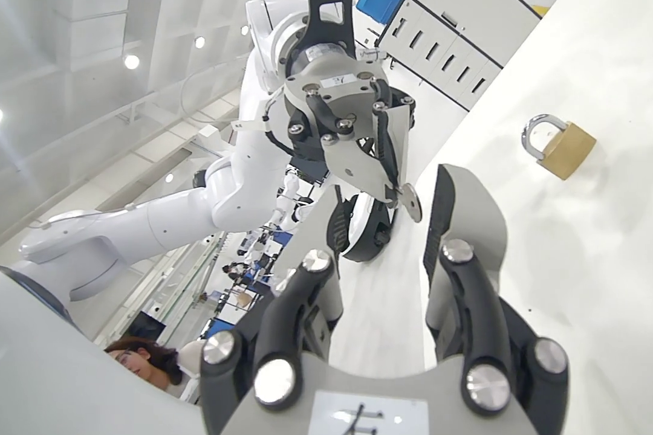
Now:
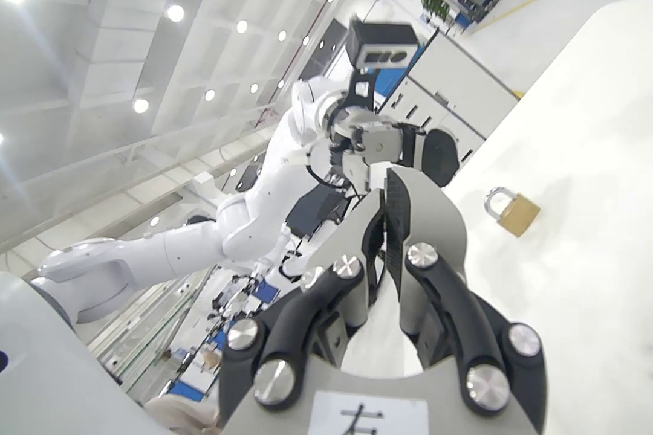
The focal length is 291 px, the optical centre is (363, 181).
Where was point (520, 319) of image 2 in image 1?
[573, 286]
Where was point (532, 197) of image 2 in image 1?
[585, 127]
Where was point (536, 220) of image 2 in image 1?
[591, 156]
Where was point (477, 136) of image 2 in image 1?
[492, 63]
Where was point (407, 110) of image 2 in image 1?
[410, 37]
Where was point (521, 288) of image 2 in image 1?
[572, 245]
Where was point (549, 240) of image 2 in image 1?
[612, 182]
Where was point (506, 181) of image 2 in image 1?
[543, 108]
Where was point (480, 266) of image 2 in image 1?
[513, 216]
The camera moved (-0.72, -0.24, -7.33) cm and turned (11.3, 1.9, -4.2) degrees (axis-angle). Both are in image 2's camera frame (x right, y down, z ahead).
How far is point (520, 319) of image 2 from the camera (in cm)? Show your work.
Same point in image 1: (573, 286)
Lens distortion: too large to triangulate
Depth by eye ≈ 26.2 cm
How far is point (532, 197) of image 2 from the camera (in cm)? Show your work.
Same point in image 1: (585, 127)
Lens distortion: too large to triangulate
Depth by eye ≈ 35.3 cm
